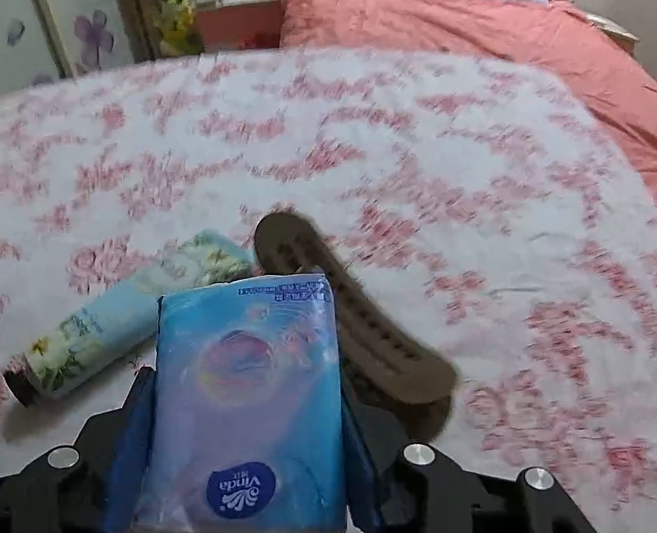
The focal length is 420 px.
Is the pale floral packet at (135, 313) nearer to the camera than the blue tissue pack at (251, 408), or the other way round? The blue tissue pack.
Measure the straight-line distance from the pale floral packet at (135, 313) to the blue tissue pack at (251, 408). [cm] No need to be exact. 8 cm.
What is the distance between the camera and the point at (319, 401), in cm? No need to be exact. 10 cm.
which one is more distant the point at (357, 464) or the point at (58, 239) The point at (58, 239).
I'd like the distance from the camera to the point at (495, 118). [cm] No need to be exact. 28 cm.
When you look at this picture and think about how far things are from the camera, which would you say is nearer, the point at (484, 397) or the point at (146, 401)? The point at (146, 401).
